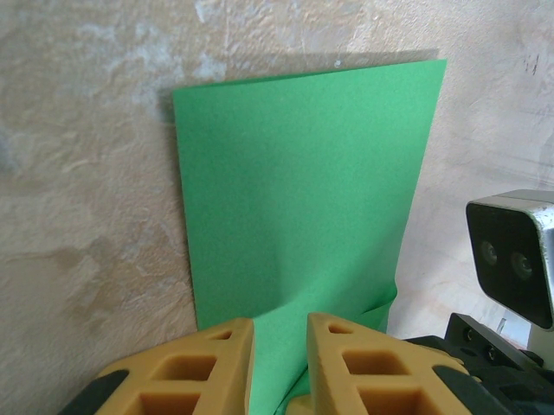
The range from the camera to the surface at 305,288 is 10.5 cm.
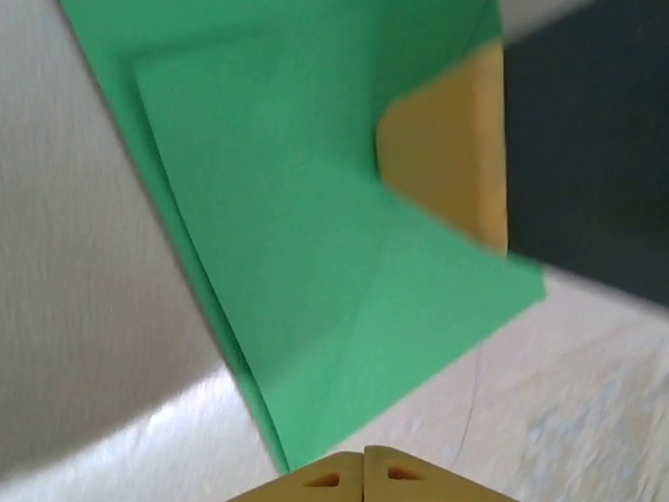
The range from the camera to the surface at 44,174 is 9.2 cm.
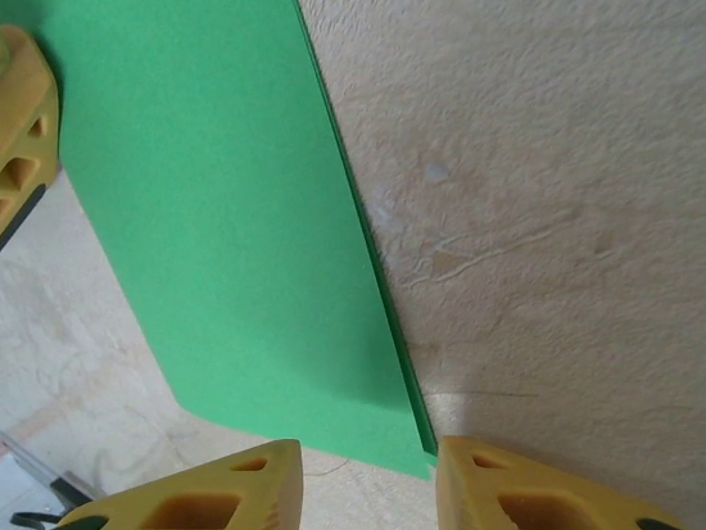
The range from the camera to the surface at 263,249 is 10.3 cm.
